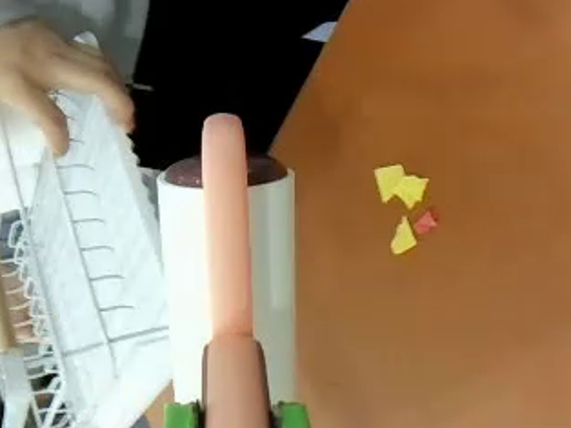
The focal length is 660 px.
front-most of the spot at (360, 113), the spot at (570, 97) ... The spot at (570, 97).
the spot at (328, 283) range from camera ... 26.1 in.
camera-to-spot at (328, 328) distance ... 26.8 in.
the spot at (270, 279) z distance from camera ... 8.1 in.
